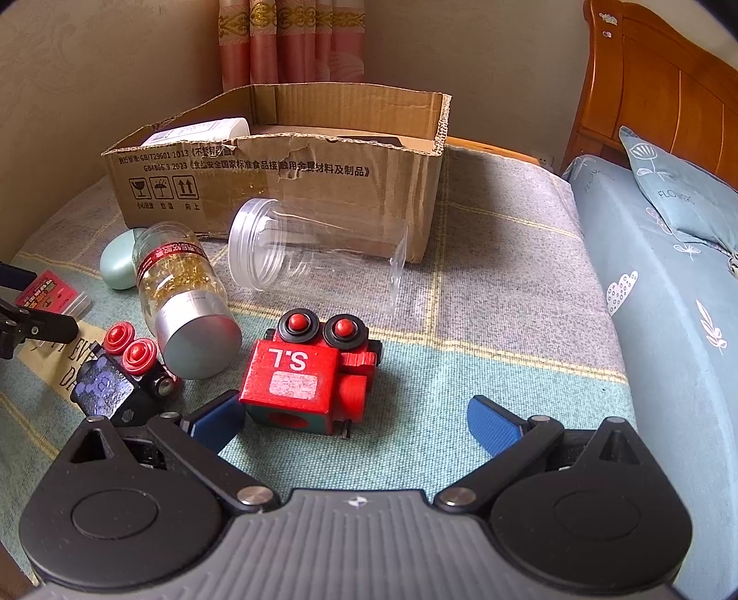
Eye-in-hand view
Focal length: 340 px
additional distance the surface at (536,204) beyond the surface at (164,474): 23.8 centimetres
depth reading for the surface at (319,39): 59.5 centimetres
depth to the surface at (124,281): 18.9 centimetres
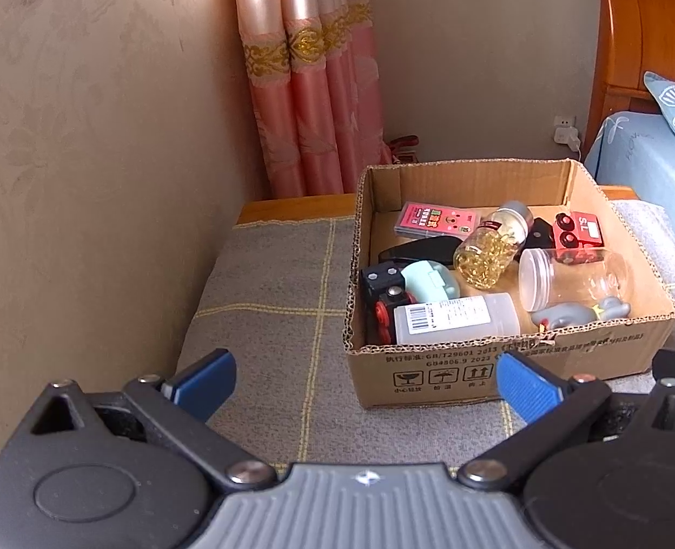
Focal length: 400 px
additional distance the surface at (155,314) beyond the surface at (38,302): 15.0 centimetres
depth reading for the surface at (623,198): 44.1 centimetres
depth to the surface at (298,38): 48.2 centimetres
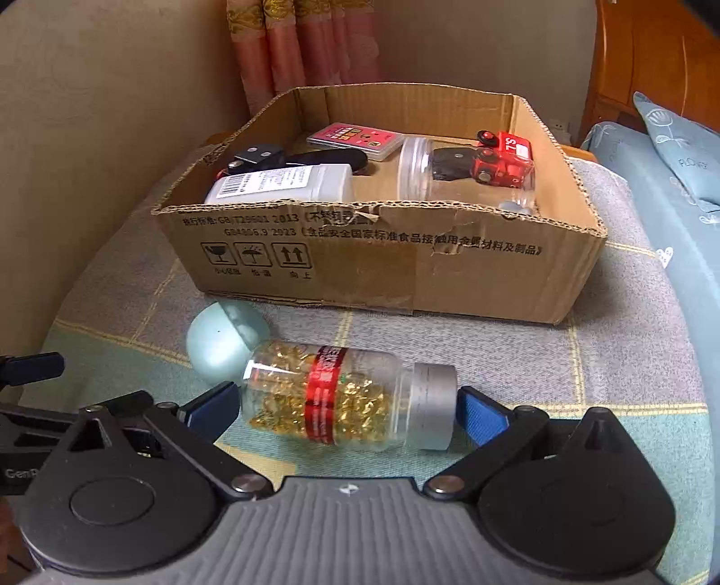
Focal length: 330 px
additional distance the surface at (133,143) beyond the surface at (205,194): 11.0 centimetres
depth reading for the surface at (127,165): 32.4 centimetres
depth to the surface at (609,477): 4.7 centimetres
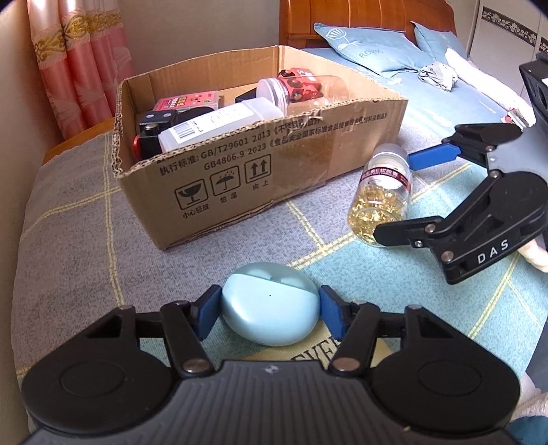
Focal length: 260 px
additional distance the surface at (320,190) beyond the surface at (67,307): 7.8 centimetres
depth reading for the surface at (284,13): 83.9 centimetres
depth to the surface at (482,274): 16.8 centimetres
